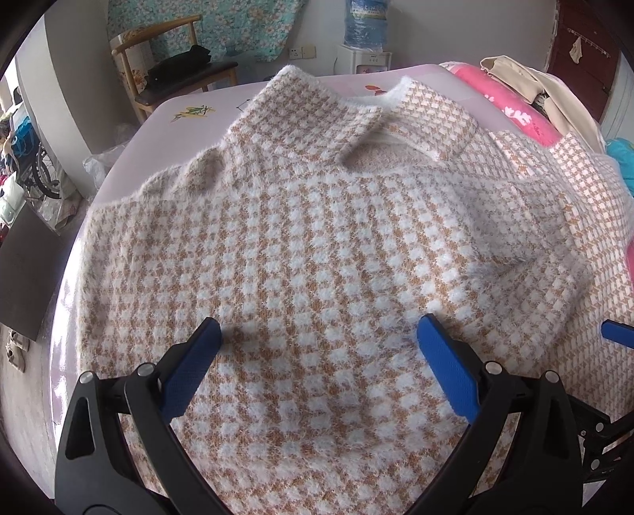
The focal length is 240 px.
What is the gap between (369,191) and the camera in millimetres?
145

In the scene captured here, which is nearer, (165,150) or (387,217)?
(387,217)

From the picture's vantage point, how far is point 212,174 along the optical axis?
16.2 centimetres

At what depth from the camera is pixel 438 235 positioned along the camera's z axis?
0.120 m

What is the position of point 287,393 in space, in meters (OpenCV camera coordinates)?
(-0.013, 0.059, 0.090)

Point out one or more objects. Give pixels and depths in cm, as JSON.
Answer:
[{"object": "bed", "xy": [167, 131], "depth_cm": 24.5}, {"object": "houndstooth cardigan", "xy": [317, 246], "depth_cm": 12.8}]

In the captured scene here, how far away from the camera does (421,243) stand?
0.394 ft

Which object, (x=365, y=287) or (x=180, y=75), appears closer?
(x=365, y=287)

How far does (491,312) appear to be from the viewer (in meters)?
0.095

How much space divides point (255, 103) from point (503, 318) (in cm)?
23.3

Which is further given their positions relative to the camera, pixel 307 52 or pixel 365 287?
pixel 307 52

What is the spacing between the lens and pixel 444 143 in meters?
0.179

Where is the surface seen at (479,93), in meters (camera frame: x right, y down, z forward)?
(0.262, -0.260, 0.266)

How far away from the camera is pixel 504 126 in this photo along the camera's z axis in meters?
0.217

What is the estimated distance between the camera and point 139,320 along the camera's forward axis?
0.336 feet

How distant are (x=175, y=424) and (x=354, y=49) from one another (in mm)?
1517

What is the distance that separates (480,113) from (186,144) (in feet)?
1.211

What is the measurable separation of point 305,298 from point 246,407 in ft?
0.190
